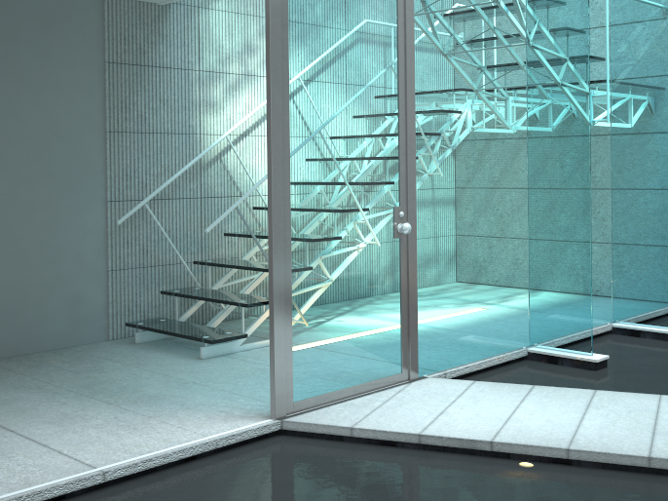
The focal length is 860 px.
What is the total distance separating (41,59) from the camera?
4763 millimetres

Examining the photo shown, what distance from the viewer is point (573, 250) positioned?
4462 millimetres

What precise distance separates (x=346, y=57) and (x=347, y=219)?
69cm

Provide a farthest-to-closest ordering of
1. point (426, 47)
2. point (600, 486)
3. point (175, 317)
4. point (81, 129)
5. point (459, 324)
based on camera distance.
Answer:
1. point (175, 317)
2. point (81, 129)
3. point (459, 324)
4. point (426, 47)
5. point (600, 486)

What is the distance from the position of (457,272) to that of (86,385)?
181cm

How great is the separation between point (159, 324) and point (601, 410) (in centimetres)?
260

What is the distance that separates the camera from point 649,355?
4.70 m

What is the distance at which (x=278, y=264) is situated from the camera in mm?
3417

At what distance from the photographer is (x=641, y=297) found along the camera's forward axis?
17.1ft

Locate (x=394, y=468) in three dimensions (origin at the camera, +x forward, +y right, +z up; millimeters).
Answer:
(3054, 213, -750)

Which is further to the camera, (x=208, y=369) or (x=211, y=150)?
(x=211, y=150)

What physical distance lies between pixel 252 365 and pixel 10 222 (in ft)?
5.02

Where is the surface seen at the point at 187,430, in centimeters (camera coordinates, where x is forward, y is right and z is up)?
(336, -55, -67)

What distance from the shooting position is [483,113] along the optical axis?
14.2 feet

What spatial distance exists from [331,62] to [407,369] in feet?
4.73

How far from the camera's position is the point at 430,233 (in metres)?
4.08

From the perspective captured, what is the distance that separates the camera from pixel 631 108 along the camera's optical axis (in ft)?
16.9

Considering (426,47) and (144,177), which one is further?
(144,177)

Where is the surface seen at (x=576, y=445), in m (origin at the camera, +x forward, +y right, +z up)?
(3.04, 0.85, -0.68)

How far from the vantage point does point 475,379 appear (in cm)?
426

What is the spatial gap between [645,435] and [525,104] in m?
2.05

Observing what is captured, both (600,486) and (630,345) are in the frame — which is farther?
(630,345)

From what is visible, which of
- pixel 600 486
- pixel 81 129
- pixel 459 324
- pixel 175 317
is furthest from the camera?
pixel 175 317
